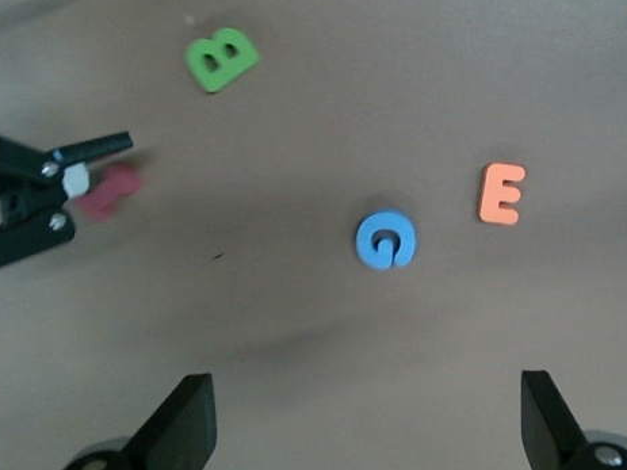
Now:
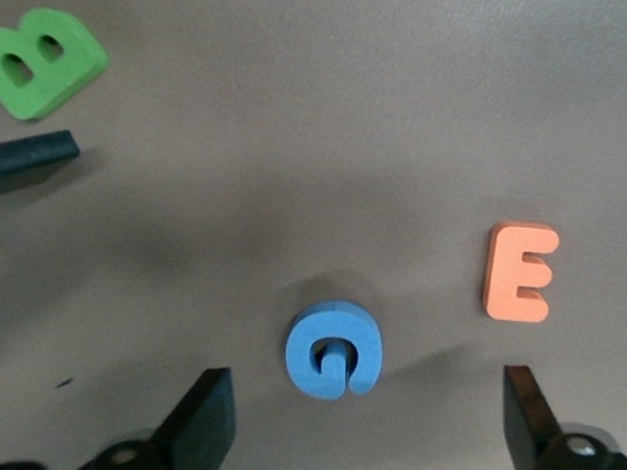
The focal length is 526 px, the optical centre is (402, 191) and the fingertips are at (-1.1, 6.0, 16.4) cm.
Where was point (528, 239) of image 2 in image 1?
[506, 172]
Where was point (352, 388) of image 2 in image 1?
[396, 261]
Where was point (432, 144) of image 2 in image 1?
[449, 113]
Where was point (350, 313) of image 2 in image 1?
[396, 215]
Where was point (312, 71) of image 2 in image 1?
[379, 67]
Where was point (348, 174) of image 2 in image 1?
[397, 129]
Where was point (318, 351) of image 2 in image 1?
[376, 239]
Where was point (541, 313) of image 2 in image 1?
[513, 218]
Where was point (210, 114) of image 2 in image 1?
[317, 91]
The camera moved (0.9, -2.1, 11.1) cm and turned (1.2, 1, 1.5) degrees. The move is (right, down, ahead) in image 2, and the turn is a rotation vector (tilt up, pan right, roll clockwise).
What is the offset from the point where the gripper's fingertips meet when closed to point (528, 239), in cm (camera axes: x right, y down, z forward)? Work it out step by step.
Match in image 1: (506, 172)
Lens distortion: small
With the camera's turn undone = (506, 172) rotated by (-1.2, -1, -1.5) degrees = (496, 180)
Disparity in y = 180 - 239 = -59 px
Pixels from centre = 180 - 191 = -11 px
Depth = (focal length · move down - pixels from centre · move ahead) / disparity = (526 · (-2.1) - (-11) · 11.1) / (-59) = (-1104.6 - (-122.1)) / (-59) = -982.5 / (-59) = 16.7 cm
Right of the camera = (x - centre x) · depth / focal length = (528 - 402) · 16.7 / 526 = 4.0 cm
Down from the camera = (y - centre y) · depth / focal length = (239 - 191) · 16.7 / 526 = 1.5 cm
Offset = (right, down, depth) - fingertips = (4.0, 1.5, 16.7) - (-1.1, 6.0, 16.4) = (5.1, -4.5, 0.3) cm
Would the fingertips close on that exact spot? no
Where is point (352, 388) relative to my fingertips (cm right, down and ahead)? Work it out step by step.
Match in image 1: (396, 261)
Lens distortion: small
With the camera's turn undone = (396, 261) rotated by (-1.2, -1, -1.5) degrees = (389, 273)
Disparity in y = 273 - 388 = -115 px
Pixels from centre = 273 - 191 = 82 px
Depth = (focal length · move down - pixels from centre · move ahead) / disparity = (526 · (-2.1) - 82 · 11.1) / (-115) = (-1104.6 - 910.2) / (-115) = -2014.8 / (-115) = 17.5 cm
Right of the camera = (x - centre x) · depth / focal length = (352 - 402) · 17.5 / 526 = -1.7 cm
Down from the camera = (y - centre y) · depth / focal length = (388 - 191) · 17.5 / 526 = 6.6 cm
Offset = (right, down, depth) - fingertips = (-1.7, 6.6, 17.5) - (-1.1, 6.0, 16.4) = (-0.6, 0.6, 1.1) cm
Would the fingertips close on that exact spot? maybe
